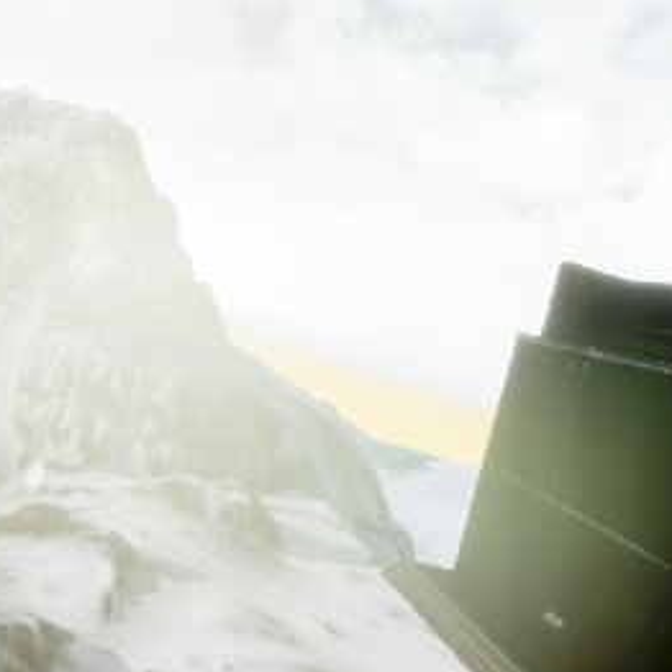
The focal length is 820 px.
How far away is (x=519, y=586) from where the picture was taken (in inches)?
334

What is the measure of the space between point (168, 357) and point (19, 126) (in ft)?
16.8

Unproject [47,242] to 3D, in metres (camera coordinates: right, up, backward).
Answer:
(-4.27, 1.38, -11.50)

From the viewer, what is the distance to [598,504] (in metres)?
7.71

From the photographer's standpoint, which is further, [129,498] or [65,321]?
[65,321]

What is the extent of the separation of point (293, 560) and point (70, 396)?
3506 mm

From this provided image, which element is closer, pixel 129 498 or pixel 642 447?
pixel 642 447

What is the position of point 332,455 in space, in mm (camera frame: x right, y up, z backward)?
(-171, -1999, -14725)

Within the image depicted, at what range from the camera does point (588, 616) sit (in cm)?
752

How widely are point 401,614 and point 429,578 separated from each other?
0.78 m

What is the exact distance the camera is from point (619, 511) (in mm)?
7459

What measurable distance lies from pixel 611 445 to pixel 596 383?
2.08 feet

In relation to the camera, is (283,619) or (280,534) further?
(280,534)

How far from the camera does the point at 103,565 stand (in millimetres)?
6614

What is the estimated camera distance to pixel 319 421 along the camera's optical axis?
15458 millimetres

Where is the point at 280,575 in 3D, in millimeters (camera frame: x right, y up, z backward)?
(-587, -2244, -8142)

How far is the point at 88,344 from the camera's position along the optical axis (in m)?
10.6

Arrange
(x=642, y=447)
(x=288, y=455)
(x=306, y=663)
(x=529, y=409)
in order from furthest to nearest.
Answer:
(x=288, y=455)
(x=529, y=409)
(x=642, y=447)
(x=306, y=663)

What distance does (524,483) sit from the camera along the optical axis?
8.78 m

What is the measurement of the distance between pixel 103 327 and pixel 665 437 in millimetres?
6873

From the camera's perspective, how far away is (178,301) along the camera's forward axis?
12.1 m

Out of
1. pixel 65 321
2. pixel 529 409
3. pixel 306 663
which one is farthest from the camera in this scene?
pixel 65 321

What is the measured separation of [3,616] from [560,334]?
21.1 ft
